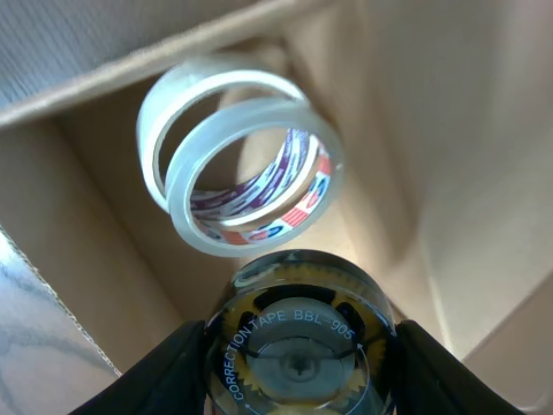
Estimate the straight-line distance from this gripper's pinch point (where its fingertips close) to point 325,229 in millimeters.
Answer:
170

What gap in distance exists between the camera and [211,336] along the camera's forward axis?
0.263 feet

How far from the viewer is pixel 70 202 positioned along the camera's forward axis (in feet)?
0.600

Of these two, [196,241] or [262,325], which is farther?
[196,241]

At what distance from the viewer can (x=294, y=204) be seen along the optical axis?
0.223m

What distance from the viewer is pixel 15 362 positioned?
0.795 feet

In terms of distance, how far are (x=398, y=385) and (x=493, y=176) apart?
0.507 ft

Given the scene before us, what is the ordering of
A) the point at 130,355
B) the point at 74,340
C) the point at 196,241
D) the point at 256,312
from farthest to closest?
the point at 74,340 > the point at 196,241 > the point at 130,355 > the point at 256,312

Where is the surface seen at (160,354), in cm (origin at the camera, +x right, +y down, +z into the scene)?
(-2.1, 2.7, 7.0)

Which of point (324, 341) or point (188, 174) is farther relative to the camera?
point (188, 174)

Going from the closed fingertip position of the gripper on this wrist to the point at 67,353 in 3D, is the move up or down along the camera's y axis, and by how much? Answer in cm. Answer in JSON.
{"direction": "down", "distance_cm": 6.1}

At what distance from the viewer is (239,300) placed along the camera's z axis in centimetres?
8.0

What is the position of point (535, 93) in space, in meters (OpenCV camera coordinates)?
(0.126, -0.056, 0.175)

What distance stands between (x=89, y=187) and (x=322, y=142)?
12.9 centimetres

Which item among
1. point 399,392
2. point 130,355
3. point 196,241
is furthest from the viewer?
point 196,241

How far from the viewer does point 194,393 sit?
62mm

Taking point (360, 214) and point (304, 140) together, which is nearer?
point (304, 140)

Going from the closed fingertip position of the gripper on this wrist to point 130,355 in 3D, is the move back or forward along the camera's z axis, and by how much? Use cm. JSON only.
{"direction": "forward", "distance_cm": 6.2}

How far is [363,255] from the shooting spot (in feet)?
0.883

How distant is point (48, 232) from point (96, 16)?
0.113 metres

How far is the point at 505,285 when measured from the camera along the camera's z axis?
200 mm

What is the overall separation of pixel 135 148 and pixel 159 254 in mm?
67

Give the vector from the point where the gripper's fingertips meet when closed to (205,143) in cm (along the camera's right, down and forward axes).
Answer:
(-3.5, -6.2, 7.1)

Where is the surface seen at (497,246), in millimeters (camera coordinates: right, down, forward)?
(117, 21, 192)

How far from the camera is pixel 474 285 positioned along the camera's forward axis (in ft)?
0.623

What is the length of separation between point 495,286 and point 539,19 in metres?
0.133

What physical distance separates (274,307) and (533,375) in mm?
171
